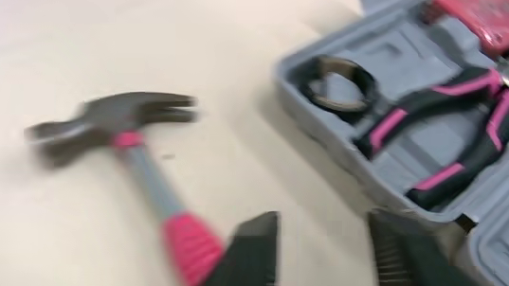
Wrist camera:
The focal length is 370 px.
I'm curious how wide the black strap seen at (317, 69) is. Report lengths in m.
approx. 0.05 metres

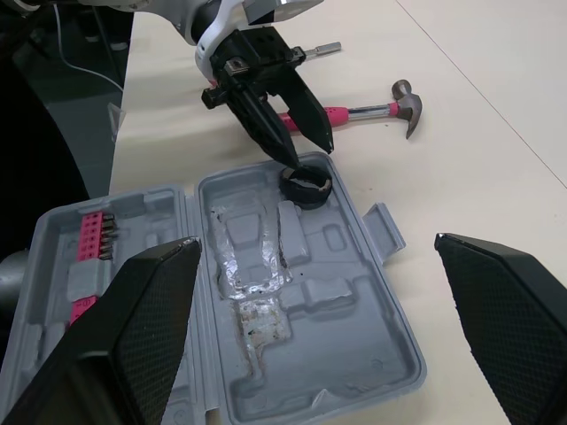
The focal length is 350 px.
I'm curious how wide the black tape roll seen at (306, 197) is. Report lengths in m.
approx. 0.04 metres

